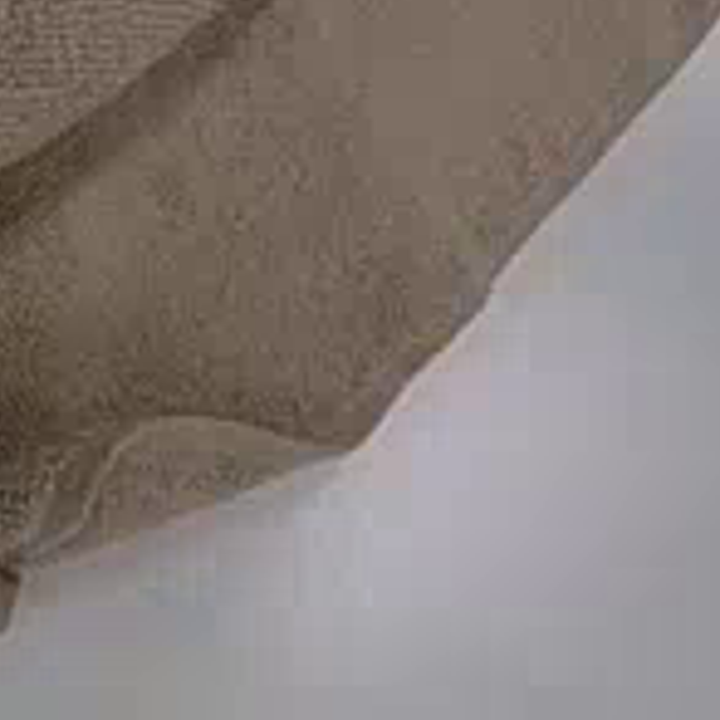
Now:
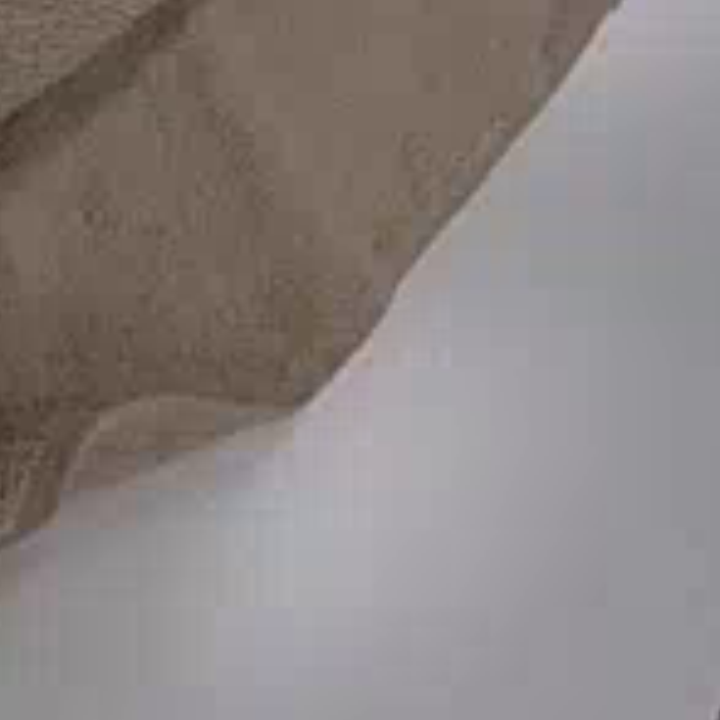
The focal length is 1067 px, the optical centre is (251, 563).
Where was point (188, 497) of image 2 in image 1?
[246, 504]
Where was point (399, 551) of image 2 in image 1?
[474, 572]
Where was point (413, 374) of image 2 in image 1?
[504, 381]
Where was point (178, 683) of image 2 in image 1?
[222, 705]
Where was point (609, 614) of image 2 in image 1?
[700, 649]
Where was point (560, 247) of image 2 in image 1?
[677, 247]
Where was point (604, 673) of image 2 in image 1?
[690, 713]
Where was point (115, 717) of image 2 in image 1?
out of view
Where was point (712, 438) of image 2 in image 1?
out of view
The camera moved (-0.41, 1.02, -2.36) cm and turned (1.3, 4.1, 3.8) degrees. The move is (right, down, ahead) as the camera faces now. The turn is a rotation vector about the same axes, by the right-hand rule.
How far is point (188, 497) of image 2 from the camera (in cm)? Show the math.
In image 1: (246, 504)
Lens distortion: small
Corrected for the turn = (246, 504) rotated by (-1.3, -4.1, -3.8) degrees = (166, 531)
Disparity in y = 531 - 497 = 34 px
Pixels from centre = 531 - 563 = -32 px
Depth = (focal length * move down - pixels from centre * move ahead) / disparity = (1067 * 1.02 - (-32) * (-2.36)) / 34 = (1088.34 - 75.52) / 34 = 1012.82 / 34 = 29.8 cm
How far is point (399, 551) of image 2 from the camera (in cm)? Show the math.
In image 1: (474, 572)
Lens distortion: small
Corrected for the turn = (474, 572) rotated by (-1.3, -4.1, -3.8) degrees = (396, 584)
Disparity in y = 584 - 551 = 33 px
Pixels from centre = 584 - 563 = 21 px
Depth = (focal length * move down - pixels from centre * move ahead) / disparity = (1067 * 1.02 - 21 * (-2.36)) / 33 = (1088.34 - (-49.56)) / 33 = 1137.9 / 33 = 34.5 cm
